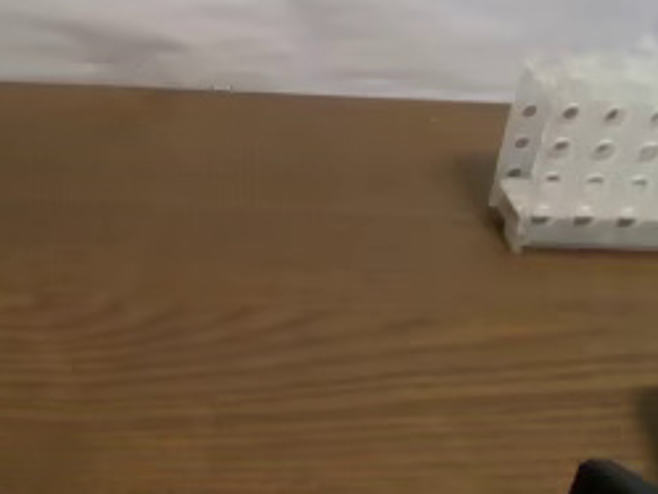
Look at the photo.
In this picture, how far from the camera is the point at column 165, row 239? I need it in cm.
45.4 cm
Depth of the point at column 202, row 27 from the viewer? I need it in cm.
60.4 cm
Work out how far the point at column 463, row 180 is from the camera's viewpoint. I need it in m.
0.549 m
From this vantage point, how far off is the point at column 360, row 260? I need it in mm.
462 mm
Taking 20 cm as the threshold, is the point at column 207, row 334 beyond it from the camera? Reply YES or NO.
YES
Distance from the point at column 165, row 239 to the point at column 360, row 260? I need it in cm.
10.3 cm
